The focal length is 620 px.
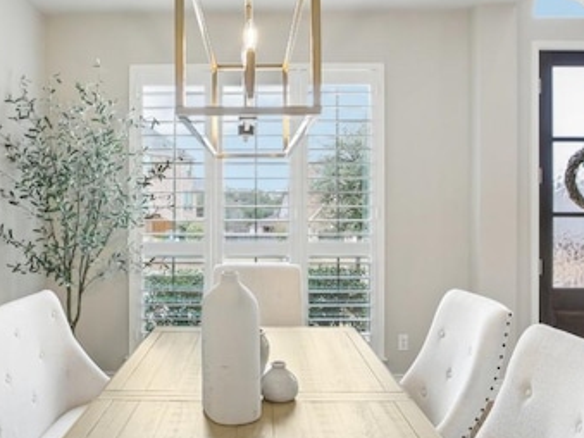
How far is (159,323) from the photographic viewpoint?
162 inches

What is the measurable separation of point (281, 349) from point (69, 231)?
1.72 meters

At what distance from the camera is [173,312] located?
4.11 m

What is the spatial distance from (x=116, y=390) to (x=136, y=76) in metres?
2.71

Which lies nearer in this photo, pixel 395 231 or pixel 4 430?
pixel 4 430

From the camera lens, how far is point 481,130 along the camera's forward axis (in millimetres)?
4029

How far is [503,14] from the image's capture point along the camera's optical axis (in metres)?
4.02

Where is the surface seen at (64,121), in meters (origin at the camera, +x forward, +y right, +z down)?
(3.81, -1.43, -0.61)

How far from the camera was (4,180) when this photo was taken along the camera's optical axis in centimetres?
339

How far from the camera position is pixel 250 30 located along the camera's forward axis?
5.24ft

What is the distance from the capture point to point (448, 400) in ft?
6.96

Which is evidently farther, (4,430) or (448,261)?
(448,261)

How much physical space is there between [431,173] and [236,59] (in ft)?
4.99

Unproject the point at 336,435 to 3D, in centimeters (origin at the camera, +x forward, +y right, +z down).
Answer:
(153, 11, 53)

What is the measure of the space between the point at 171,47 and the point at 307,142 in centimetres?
111

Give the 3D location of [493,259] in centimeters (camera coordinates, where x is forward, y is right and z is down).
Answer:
(403, 127, 26)

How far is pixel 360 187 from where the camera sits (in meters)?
4.16

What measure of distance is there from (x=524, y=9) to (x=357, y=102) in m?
1.23

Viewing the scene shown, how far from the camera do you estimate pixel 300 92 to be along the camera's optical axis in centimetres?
428

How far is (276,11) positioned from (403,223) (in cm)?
164
